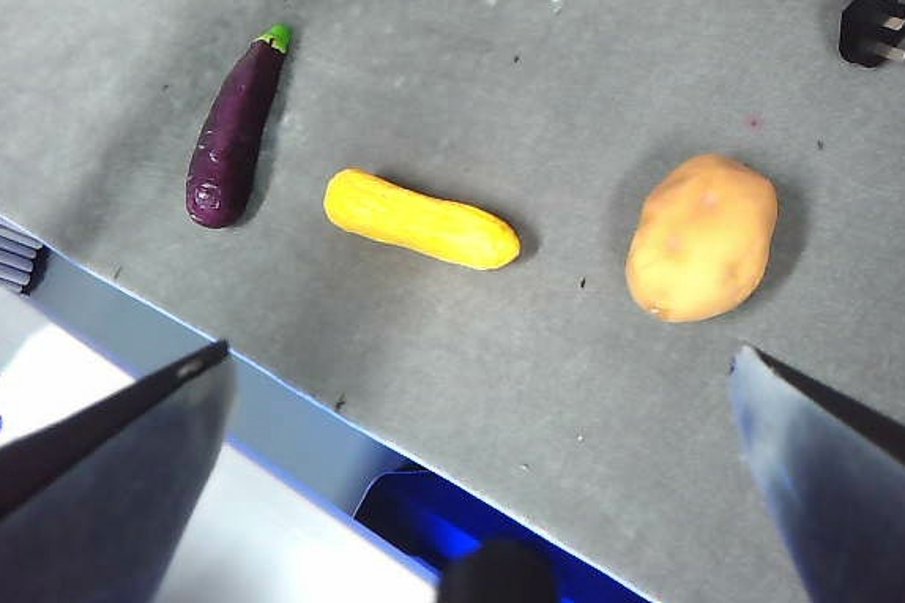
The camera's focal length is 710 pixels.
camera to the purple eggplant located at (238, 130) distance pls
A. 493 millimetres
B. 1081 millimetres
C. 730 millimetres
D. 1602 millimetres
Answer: A
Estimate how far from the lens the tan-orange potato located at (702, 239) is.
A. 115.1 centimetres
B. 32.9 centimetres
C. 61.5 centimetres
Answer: B
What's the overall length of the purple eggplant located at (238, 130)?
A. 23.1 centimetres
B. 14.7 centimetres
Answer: B
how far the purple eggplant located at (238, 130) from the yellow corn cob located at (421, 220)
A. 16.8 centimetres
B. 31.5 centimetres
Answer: A
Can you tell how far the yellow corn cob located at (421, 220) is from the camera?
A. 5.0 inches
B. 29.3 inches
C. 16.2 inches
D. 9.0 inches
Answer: C
